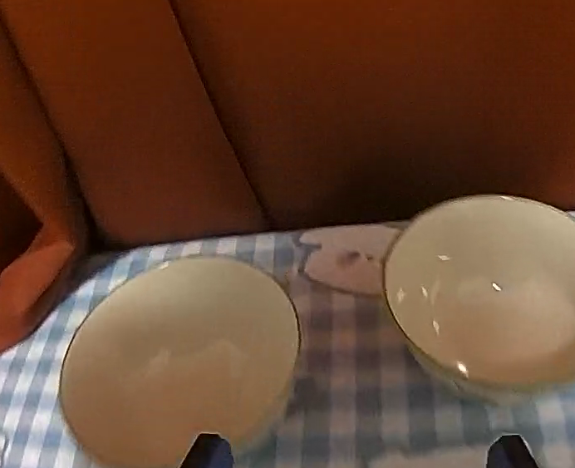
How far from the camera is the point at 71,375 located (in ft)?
0.783

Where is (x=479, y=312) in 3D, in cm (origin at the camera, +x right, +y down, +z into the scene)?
(10.5, 4.2, 26.6)

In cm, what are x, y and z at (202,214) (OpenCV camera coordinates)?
(-6.2, -1.5, 37.1)

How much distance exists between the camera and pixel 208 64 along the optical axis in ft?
0.939

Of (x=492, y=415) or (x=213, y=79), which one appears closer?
(x=492, y=415)

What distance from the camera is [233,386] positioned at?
0.839 ft

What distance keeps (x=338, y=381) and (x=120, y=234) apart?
0.211 meters

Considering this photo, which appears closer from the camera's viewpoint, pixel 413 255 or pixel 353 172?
pixel 413 255

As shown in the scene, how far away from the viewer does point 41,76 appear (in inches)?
10.42

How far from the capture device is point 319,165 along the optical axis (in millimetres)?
343

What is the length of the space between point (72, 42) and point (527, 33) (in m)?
0.250

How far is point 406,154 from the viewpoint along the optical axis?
330 mm

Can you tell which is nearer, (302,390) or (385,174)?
(302,390)

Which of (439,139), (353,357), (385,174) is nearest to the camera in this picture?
(353,357)

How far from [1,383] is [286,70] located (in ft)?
0.971

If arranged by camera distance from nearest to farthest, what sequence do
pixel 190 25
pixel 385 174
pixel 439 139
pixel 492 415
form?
pixel 492 415
pixel 190 25
pixel 439 139
pixel 385 174

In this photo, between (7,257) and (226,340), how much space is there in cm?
28.4

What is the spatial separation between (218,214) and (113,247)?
0.101 meters

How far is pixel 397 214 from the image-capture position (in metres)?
0.373

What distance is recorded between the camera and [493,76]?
10.94 inches

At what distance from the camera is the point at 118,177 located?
335 millimetres

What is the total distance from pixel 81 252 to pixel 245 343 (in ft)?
0.595

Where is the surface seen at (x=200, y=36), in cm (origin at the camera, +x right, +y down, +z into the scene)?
(-5.1, -11.2, 27.2)
